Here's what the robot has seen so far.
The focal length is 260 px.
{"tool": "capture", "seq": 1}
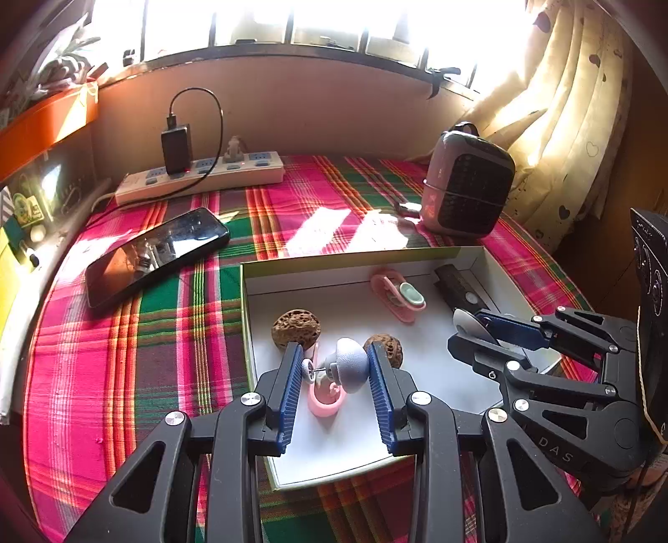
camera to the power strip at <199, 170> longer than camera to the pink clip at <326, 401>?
yes
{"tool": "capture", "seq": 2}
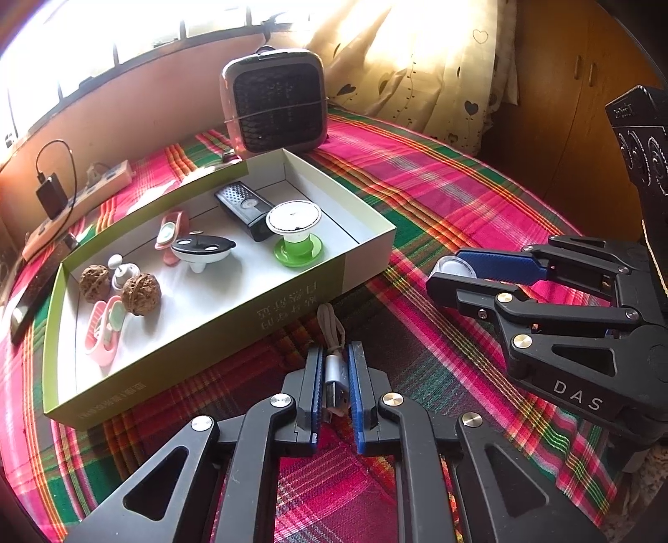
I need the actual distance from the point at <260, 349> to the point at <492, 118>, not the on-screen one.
99.0 centimetres
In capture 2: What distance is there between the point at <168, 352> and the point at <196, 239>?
9.2 centimetres
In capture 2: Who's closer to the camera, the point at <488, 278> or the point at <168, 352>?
the point at <168, 352>
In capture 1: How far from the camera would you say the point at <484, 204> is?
26.5 centimetres
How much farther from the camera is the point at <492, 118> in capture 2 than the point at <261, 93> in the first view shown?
28.3 centimetres
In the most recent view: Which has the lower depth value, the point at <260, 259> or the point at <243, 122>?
the point at <260, 259>
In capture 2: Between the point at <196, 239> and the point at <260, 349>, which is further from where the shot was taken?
the point at <196, 239>
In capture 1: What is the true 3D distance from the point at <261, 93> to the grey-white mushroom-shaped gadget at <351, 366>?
46.4 centimetres
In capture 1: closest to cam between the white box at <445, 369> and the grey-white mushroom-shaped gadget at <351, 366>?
the grey-white mushroom-shaped gadget
